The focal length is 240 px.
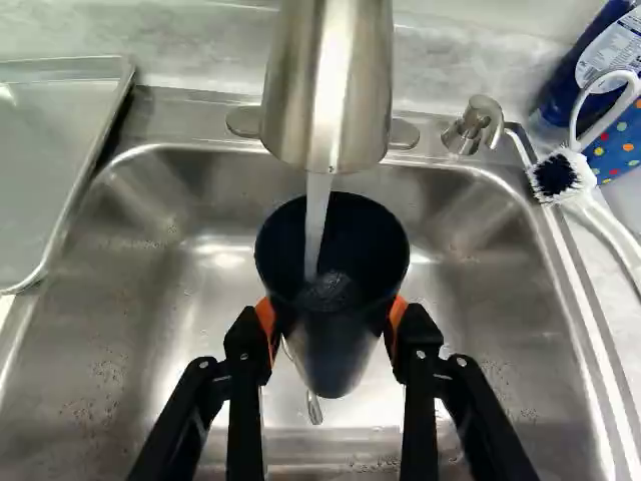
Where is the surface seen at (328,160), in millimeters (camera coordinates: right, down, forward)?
(-1, -32, 85)

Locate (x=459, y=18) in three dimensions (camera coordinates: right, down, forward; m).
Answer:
(0.167, -0.300, 0.300)

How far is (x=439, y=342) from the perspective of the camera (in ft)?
0.399

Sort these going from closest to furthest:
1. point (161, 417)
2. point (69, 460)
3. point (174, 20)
point (161, 417) → point (69, 460) → point (174, 20)

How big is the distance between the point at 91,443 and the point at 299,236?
331mm

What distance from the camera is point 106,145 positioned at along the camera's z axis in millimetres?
283

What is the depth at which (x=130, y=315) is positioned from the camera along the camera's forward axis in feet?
1.026

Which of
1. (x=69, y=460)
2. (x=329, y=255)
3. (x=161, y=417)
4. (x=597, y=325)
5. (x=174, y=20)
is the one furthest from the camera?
(x=174, y=20)

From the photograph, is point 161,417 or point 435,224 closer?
point 161,417

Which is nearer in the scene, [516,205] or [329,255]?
[329,255]

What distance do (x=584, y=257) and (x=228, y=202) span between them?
19.35 inches

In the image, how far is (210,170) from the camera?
0.327 metres

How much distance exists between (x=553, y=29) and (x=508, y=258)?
315 mm

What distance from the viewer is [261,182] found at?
0.348 meters

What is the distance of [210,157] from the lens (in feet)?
1.018

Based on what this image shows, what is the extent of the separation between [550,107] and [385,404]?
1.692 feet

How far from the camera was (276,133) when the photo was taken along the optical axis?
0.277 ft

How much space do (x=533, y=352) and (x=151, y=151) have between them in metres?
0.534

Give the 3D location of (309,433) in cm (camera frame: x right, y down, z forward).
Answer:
(-3.0, 28.0, 36.1)

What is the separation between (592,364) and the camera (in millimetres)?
239

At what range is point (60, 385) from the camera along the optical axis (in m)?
0.223

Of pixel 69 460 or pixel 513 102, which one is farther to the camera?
pixel 513 102

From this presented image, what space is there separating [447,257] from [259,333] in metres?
0.413
